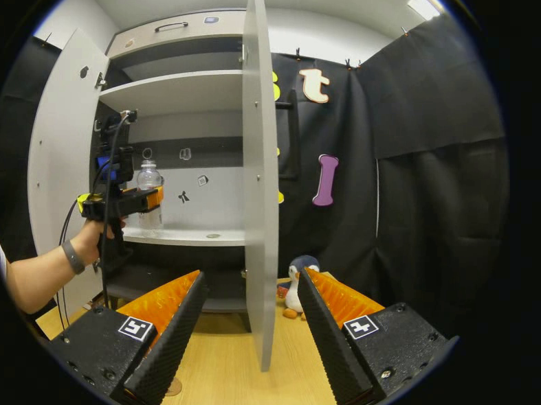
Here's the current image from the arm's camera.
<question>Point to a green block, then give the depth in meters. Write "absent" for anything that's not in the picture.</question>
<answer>absent</answer>
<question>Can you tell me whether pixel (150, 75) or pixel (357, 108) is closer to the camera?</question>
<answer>pixel (150, 75)</answer>
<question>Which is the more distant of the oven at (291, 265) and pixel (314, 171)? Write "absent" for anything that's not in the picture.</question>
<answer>absent</answer>
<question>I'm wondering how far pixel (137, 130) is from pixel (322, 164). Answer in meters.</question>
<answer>0.860</answer>
